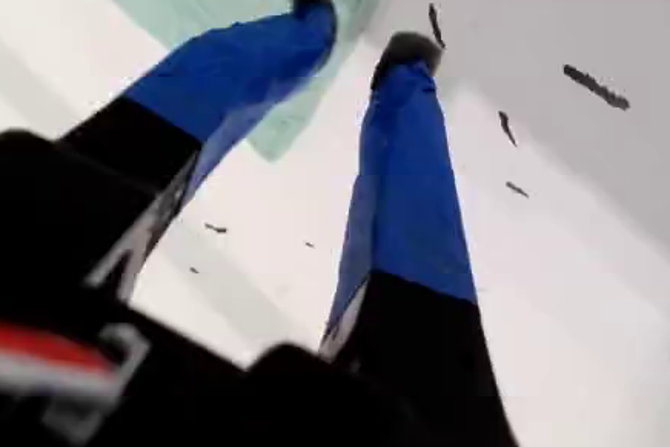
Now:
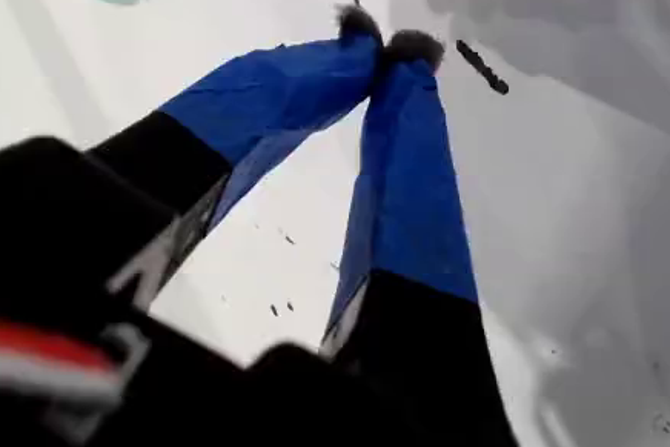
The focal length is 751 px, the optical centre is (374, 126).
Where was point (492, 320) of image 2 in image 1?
[640, 303]
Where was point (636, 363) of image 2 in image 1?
out of view
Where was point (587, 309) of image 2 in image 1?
out of view
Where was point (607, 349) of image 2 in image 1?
out of view
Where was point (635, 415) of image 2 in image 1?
out of view
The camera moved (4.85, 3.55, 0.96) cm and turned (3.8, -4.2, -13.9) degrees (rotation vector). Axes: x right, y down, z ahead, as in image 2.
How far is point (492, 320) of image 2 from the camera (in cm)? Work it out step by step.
In image 1: (640, 303)
Lens distortion: small
Without the rotation = (640, 303) rotated by (-3.8, 4.2, 13.9) degrees = (650, 431)
Disparity in x = 650 − 492 = 158 px
Pixels from centre = 650 − 374 = 276 px
Depth = (focal length × move right − pixels from centre × move ahead) / disparity = (751 × 4.85 − 276 × 0.96) / 158 = (3642.35 − 264.96) / 158 = 3377.39 / 158 = 21.4 cm
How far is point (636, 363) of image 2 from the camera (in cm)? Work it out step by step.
In image 1: out of view, so can't triangulate
Depth by eye ≈ 18.6 cm
